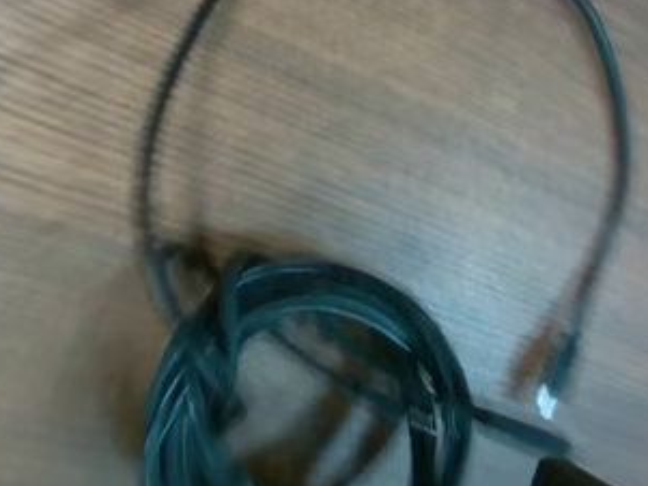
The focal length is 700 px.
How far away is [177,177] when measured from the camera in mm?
174

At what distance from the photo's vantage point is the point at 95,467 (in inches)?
7.00

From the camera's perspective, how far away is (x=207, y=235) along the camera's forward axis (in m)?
0.18

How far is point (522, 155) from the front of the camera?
220mm

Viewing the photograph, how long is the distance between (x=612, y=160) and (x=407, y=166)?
77 mm

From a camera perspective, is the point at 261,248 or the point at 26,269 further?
the point at 261,248

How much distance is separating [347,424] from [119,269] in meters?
0.08

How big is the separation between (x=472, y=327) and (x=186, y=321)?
9.3 cm

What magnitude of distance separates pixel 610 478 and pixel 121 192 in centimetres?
20.4

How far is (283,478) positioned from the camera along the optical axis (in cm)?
20.3

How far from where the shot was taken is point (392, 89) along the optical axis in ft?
0.65

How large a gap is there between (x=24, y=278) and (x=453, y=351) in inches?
4.78

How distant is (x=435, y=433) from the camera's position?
0.679ft

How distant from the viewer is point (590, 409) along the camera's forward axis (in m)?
0.25

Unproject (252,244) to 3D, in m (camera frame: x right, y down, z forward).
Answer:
(-0.019, 0.000, 0.186)

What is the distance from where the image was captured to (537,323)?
9.22 inches

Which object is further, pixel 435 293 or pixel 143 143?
pixel 435 293

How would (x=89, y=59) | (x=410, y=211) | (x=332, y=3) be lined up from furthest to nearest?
(x=410, y=211)
(x=332, y=3)
(x=89, y=59)

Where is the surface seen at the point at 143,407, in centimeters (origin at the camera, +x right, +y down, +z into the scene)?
(-4.8, 4.4, 18.0)

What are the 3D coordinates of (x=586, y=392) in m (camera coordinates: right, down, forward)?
(0.089, 0.051, 0.250)

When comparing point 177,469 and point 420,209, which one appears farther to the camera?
point 420,209

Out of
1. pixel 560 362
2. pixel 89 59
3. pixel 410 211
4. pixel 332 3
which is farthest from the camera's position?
pixel 560 362

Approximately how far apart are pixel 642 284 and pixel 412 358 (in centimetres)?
9.9
